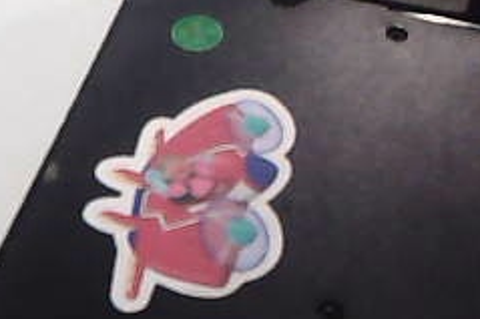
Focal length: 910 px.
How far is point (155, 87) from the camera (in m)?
0.17
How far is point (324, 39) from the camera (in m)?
0.18
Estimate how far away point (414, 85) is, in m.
0.17
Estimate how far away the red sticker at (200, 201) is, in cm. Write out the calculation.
Physical size ≈ 3.4 cm
Edge pixels: (108, 233), (291, 171)
Size in the image = √((291 - 108)² + (233 - 171)²) = 193 px
Distance from the camera = focal length · physical size / size in the image = 910 · 3.4 / 193 = 16.0 cm
